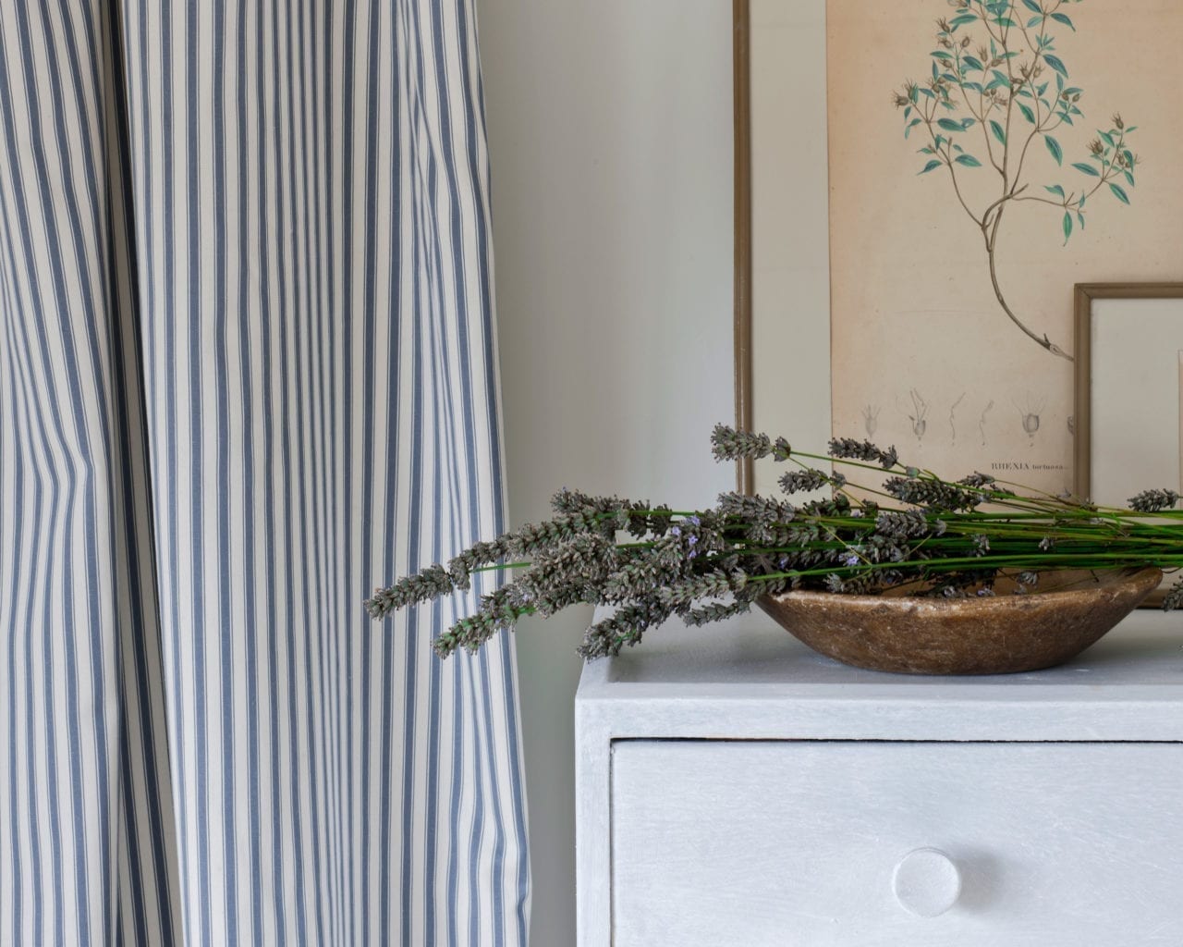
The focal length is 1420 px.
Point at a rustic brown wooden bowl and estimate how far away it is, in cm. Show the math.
Location: (964, 625)
Edge pixels: (765, 611), (1156, 586)
Apparent span = sqrt((1156 - 765)**2 + (611 - 586)**2) = 392 px
Physical span ~ 23.6 cm
Distance = focal length * physical span / apparent span = 1420 * 23.6 / 392 = 85.5 cm
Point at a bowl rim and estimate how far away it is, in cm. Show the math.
Location: (980, 601)
Edge pixels: (760, 598), (1161, 580)
Apparent span = sqrt((1161 - 760)**2 + (598 - 580)**2) = 401 px
Physical span ~ 23.9 cm
Distance = focal length * physical span / apparent span = 1420 * 23.9 / 401 = 84.6 cm
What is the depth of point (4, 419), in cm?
112.6
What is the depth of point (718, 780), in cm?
83.3
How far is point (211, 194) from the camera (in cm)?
104.7
